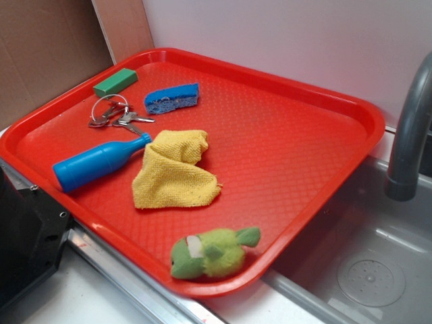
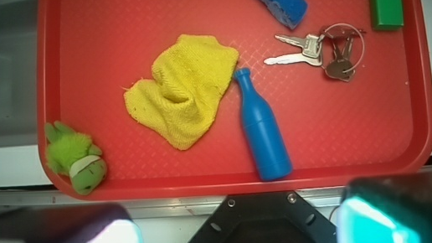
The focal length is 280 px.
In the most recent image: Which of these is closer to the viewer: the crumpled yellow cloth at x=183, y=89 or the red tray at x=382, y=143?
crumpled yellow cloth
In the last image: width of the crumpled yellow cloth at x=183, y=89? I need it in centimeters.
7.2
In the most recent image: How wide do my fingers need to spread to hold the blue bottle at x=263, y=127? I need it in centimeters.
3.0
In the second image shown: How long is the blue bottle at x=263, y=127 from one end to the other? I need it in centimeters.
11.0
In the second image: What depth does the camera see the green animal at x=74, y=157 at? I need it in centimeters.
24.9
